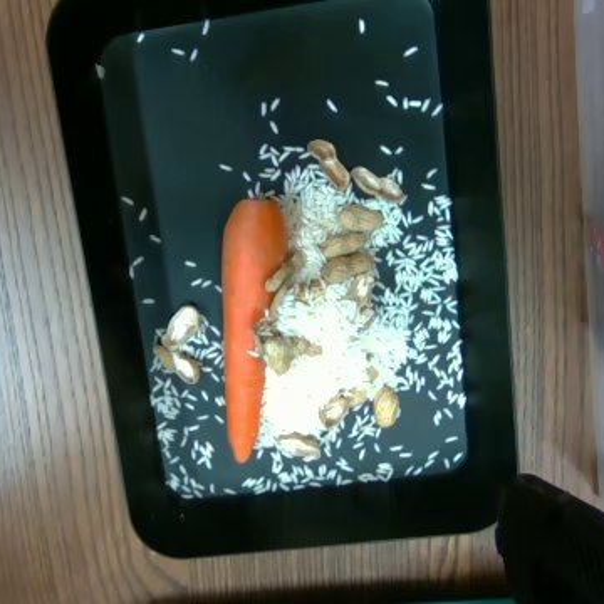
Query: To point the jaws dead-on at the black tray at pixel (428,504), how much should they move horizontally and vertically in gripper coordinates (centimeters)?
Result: To line the gripper up with the black tray at pixel (428,504) in its own frame, it should move 10.0 cm to the right and 15.2 cm down.
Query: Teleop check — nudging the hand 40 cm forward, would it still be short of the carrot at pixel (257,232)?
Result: nope
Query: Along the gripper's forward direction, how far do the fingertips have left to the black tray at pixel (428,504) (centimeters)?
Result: Around 14.3 cm to go.
